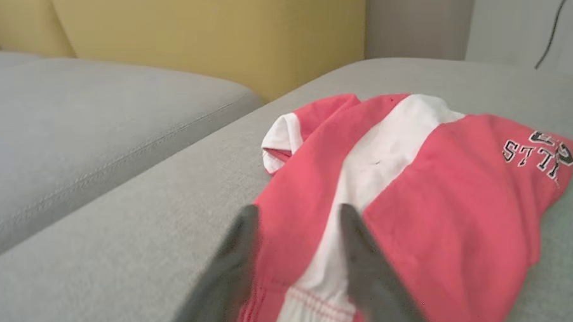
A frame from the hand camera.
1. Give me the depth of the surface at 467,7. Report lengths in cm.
71.9
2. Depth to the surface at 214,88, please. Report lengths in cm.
66.5
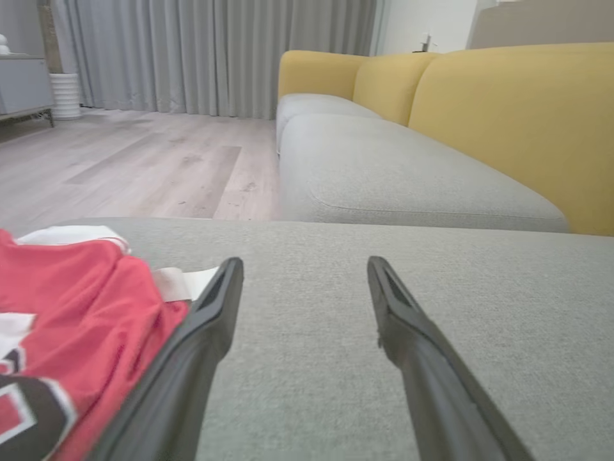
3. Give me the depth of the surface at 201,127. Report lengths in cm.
282.1
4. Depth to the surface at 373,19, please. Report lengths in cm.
327.5
